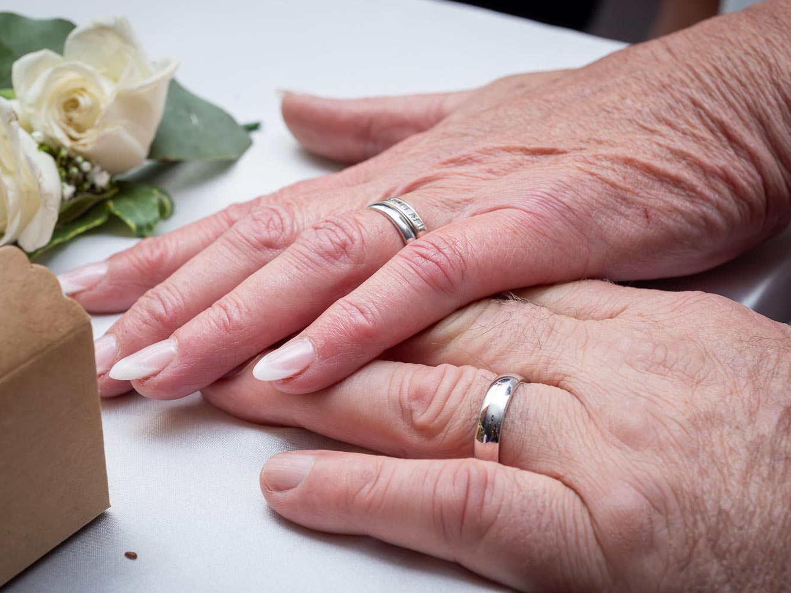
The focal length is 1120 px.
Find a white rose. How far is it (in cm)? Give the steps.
Location: (95, 94)
Edges: (15, 64), (160, 118)
Size in pixels = sqrt((160 - 15)**2 + (118 - 64)**2) = 155 px
Actual size ~ 4.6 cm
Depth = focal length * actual size / size in pixels = 1120 * 4.6 / 155 = 33.2 cm
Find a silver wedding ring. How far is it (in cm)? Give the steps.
Location: (494, 415)
Edges: (481, 460), (508, 373)
Size in pixels = sqrt((508 - 481)**2 + (460 - 373)**2) = 91 px
Actual size ~ 2.1 cm
Depth = focal length * actual size / size in pixels = 1120 * 2.1 / 91 = 25.8 cm
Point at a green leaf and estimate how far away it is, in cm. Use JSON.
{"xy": [10, 43], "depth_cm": 36.1}
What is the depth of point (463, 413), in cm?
26.1
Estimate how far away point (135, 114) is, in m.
0.34
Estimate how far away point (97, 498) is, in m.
0.25
